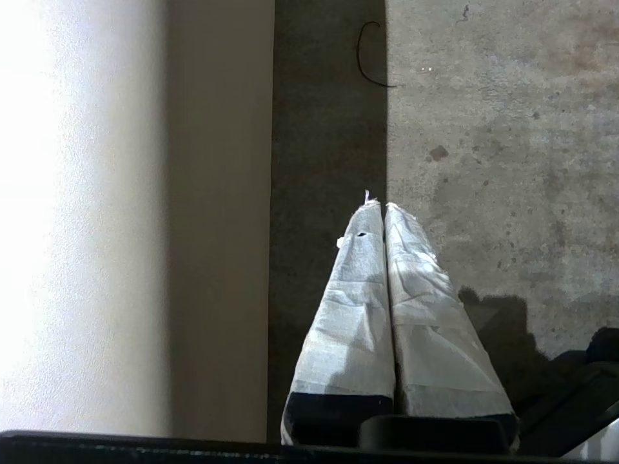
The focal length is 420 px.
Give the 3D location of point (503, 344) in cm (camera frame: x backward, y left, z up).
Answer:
(-55.7, -26.9, -15.7)

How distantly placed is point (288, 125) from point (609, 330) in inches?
20.66

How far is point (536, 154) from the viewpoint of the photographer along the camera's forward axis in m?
0.550

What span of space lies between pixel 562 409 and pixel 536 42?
47.1 centimetres

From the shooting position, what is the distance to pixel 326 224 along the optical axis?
587 mm

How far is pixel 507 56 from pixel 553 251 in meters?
0.275

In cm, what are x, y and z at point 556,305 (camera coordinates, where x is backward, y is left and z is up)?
(-54.7, -34.1, -10.1)

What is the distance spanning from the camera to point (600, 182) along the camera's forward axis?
0.538 metres

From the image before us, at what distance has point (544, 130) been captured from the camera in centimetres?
54.8

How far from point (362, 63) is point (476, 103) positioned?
16.6 centimetres

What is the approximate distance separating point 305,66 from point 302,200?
0.621 feet

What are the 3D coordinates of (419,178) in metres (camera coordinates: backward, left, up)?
(-0.571, -0.153, 0.074)

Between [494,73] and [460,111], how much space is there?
0.070 m

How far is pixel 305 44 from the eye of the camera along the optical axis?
590mm

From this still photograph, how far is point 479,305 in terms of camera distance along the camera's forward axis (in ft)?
1.841

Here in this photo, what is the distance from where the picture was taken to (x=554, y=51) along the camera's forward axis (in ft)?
1.792

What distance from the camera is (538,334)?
1.806ft

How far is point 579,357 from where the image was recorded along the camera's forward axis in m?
0.543
